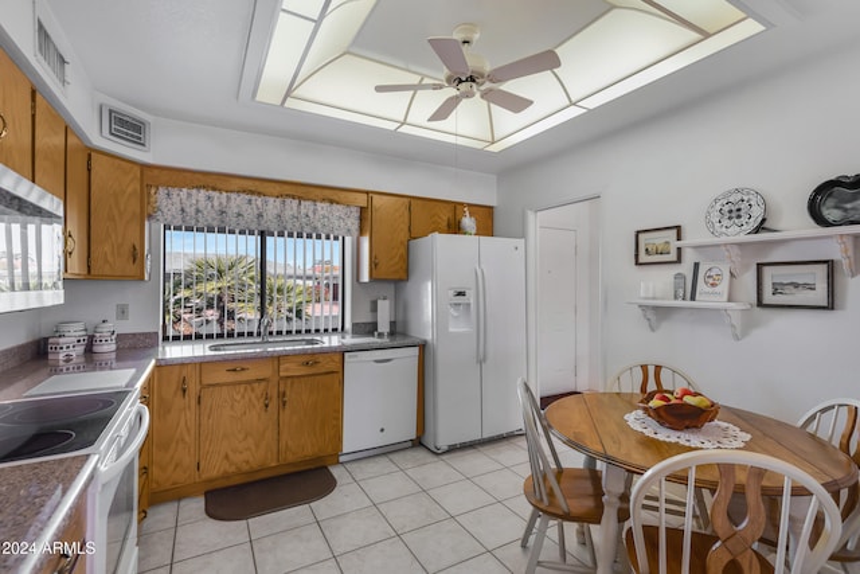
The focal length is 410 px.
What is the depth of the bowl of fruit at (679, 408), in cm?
165.6
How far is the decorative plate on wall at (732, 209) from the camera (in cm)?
238.9
